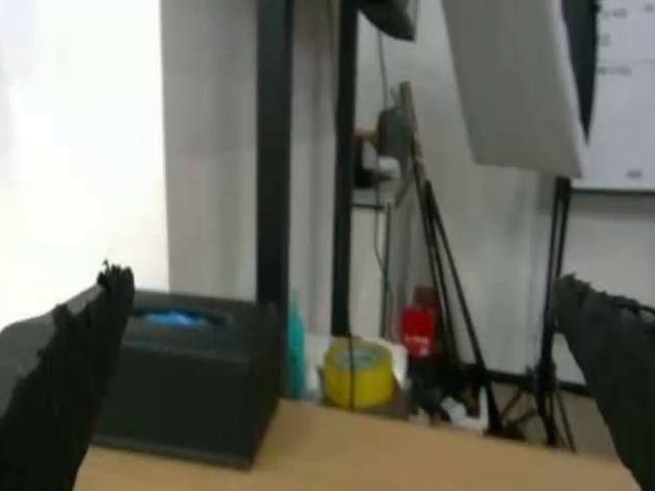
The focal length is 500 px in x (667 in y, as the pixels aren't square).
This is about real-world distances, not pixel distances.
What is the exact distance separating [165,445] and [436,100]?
2.425 metres

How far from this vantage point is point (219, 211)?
0.708 metres

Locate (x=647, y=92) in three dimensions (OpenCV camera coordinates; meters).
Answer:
(1.340, -0.478, 2.200)

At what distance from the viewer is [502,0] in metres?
1.407

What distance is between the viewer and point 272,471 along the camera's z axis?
18.07 inches

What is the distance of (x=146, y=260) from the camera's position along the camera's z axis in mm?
604

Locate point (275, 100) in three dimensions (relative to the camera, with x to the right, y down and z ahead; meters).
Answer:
(-0.070, -0.141, 0.662)

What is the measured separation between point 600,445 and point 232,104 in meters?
2.193

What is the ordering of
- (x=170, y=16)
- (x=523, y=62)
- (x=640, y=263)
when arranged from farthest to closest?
(x=640, y=263) > (x=523, y=62) > (x=170, y=16)

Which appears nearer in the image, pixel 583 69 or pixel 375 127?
pixel 583 69

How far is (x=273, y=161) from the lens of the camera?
2.220ft

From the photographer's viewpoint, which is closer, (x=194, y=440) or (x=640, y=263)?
(x=194, y=440)

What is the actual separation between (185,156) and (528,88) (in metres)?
1.131

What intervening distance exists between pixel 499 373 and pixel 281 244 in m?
2.376

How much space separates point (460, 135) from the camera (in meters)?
2.664

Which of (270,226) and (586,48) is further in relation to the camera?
(586,48)

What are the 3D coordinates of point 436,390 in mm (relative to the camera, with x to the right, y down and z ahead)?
(452, 457, 2101)

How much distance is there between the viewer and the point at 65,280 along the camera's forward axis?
25.15 inches

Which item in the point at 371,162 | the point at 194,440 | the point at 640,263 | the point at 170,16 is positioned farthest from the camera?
the point at 640,263

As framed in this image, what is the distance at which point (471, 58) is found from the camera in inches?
63.74

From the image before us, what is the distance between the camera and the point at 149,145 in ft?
1.903

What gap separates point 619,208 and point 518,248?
0.472 meters

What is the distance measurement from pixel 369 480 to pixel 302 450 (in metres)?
0.073
